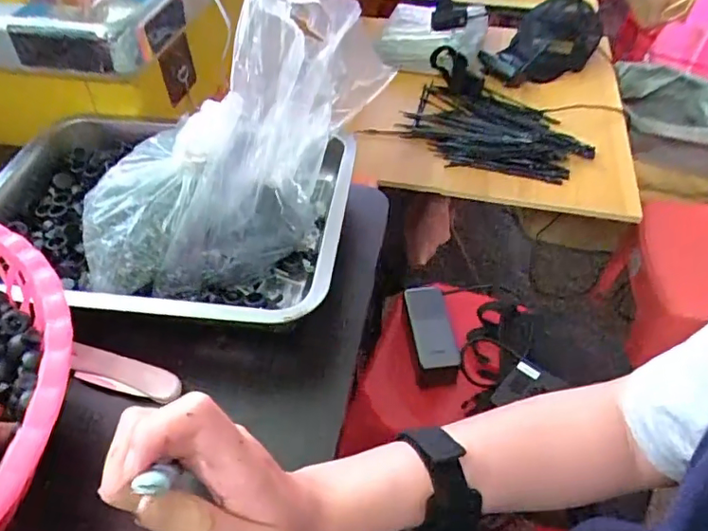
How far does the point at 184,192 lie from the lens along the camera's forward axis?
446mm

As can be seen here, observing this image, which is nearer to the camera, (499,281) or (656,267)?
(656,267)

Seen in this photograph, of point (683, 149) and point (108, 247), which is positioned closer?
point (108, 247)

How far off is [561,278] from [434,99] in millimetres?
782

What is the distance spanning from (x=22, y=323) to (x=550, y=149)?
2.790ft

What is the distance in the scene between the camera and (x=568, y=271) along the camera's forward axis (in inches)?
63.03

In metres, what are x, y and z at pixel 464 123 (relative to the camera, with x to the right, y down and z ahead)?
(0.204, -0.260, 1.015)

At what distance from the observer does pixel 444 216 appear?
1.10 meters

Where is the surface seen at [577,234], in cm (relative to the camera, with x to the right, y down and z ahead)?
(62.4, -8.6, 154.4)

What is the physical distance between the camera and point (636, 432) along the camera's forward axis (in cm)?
35.3

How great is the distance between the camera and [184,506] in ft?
0.77

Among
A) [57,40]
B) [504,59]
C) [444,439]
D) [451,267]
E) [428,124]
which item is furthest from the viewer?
[451,267]

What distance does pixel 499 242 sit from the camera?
1.48 meters

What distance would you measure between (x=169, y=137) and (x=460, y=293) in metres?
0.48

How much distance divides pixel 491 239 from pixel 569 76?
0.45 meters

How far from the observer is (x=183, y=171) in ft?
1.45

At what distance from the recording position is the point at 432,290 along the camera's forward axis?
0.79 meters

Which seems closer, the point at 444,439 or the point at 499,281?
the point at 444,439

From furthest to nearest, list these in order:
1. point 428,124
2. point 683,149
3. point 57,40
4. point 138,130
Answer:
point 683,149 > point 428,124 > point 138,130 > point 57,40

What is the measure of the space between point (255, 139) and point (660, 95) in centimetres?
141.1

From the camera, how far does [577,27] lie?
123.6 centimetres

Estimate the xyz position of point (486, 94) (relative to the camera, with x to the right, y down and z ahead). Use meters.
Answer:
(0.264, -0.341, 1.102)

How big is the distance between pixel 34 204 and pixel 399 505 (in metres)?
0.42
